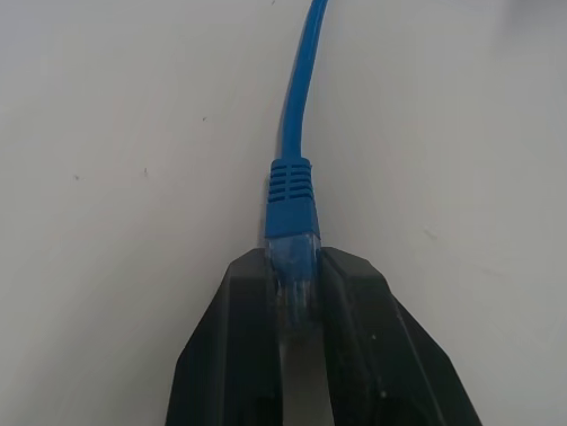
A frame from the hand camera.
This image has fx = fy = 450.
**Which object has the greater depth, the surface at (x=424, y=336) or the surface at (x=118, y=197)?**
The surface at (x=118, y=197).

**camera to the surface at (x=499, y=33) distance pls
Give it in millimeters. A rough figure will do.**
~138 mm.

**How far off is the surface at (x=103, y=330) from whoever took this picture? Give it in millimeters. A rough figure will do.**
~96 mm.

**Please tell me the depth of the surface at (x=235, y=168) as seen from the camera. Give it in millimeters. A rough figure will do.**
~113 mm.

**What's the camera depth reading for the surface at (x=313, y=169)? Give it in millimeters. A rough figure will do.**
~112 mm.

